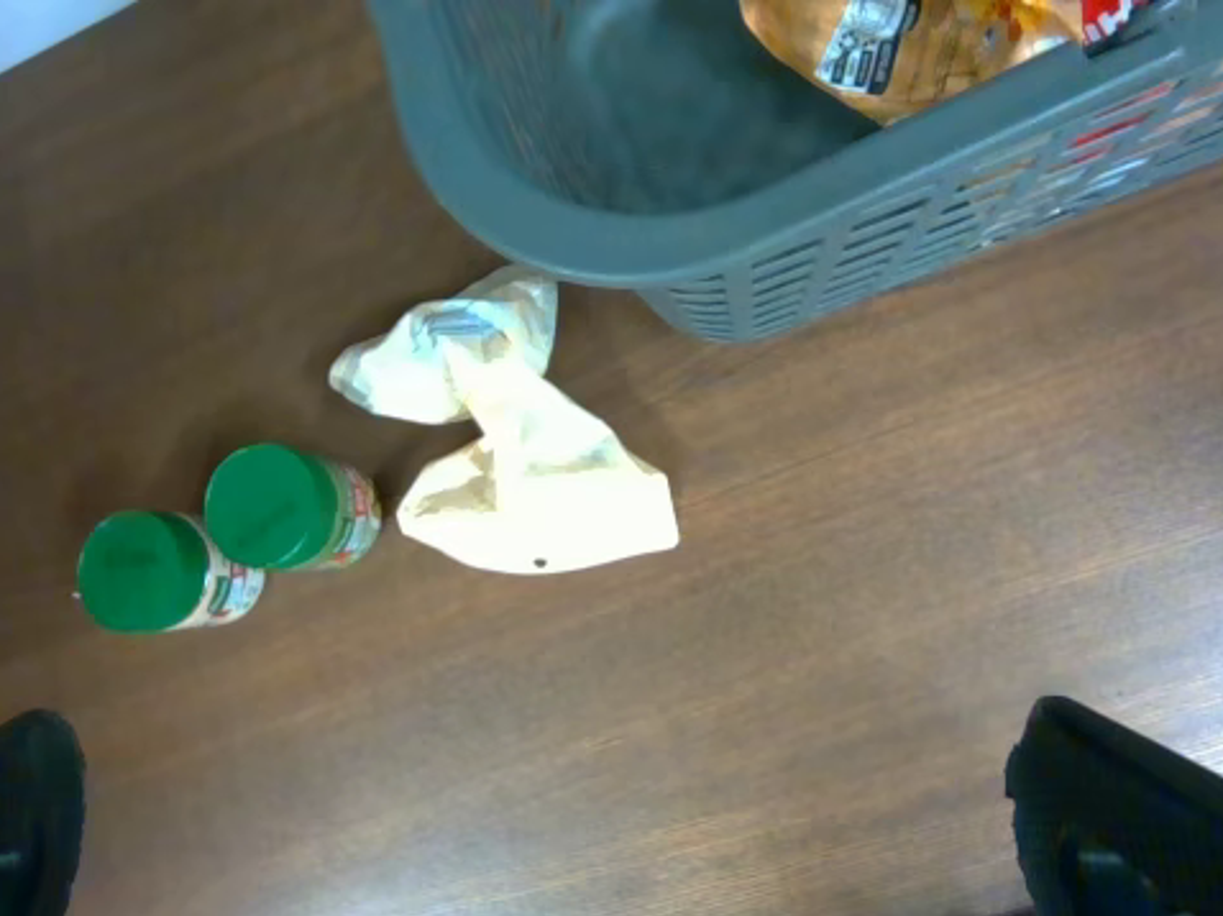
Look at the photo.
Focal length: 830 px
<question>Estimate where the green-lidded jar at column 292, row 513 is relative to the camera in 3D, returning x, y, z in inches with axes x right, y down, z forward.</question>
<answer>(-6.1, 1.0, 16.9)</answer>
